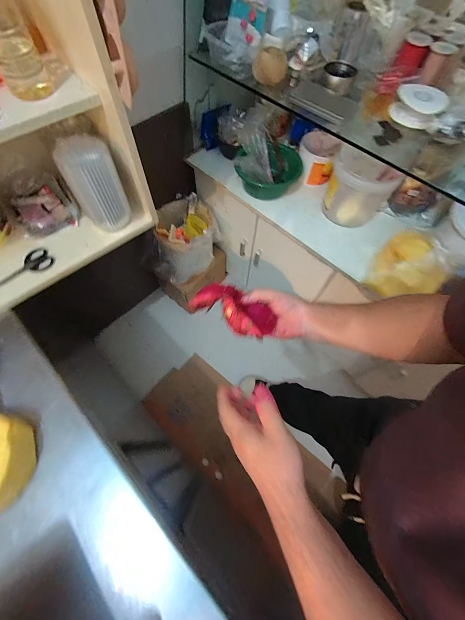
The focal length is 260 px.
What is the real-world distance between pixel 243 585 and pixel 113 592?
0.249 metres

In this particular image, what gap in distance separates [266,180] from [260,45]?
331 mm

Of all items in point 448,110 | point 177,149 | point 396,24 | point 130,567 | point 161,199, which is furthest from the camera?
point 161,199

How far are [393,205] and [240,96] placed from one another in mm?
653

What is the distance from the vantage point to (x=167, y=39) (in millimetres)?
995

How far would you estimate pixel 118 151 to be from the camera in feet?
1.828

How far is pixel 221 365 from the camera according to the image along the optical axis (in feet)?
4.810

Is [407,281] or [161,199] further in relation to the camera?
[161,199]

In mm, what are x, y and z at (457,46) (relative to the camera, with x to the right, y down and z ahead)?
(611, -717, 701)

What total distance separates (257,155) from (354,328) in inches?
32.07

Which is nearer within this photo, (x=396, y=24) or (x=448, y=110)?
(x=448, y=110)

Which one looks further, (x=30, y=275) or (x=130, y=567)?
(x=30, y=275)

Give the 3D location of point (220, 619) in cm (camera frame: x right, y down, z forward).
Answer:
(-1.8, 44.5, 37.1)

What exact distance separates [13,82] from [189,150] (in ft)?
2.260

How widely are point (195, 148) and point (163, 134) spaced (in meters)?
0.128

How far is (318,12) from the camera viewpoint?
0.808 meters

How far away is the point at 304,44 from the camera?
678 millimetres

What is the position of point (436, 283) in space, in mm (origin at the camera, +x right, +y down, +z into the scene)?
(549, -73, 696)

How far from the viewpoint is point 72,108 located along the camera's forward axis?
0.447 meters

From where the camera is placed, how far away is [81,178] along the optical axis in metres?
0.524

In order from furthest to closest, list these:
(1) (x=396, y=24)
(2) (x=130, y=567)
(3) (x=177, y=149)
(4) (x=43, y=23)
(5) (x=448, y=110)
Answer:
1. (3) (x=177, y=149)
2. (1) (x=396, y=24)
3. (5) (x=448, y=110)
4. (4) (x=43, y=23)
5. (2) (x=130, y=567)

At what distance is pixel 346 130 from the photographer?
787mm

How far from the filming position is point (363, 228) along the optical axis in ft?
2.964
